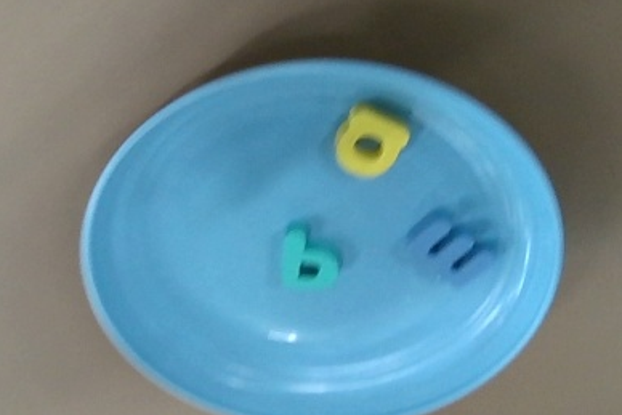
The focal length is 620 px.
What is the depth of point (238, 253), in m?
0.28
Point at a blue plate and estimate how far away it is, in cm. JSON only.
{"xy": [167, 318], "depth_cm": 29.3}
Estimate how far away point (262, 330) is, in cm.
30.2
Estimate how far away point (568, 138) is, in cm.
24.0
